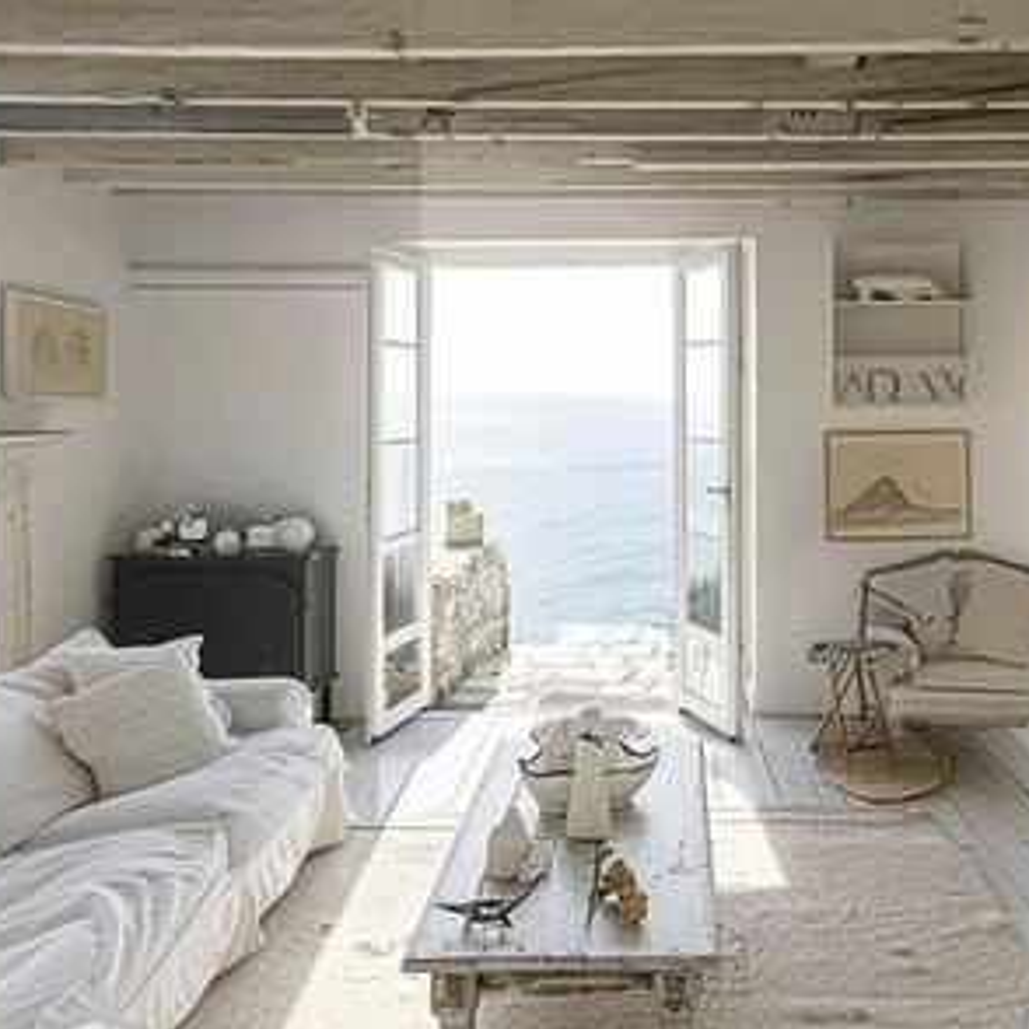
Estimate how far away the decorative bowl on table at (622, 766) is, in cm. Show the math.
Endpoints: (518, 763), (658, 763)
Physical size: about 36.5 cm
Size in the image = 658 - 518 = 140 px
Focal length: about 1500 px
Distance = focal length * physical size / size in the image = 1500 * 36.5 / 140 = 391.1 cm
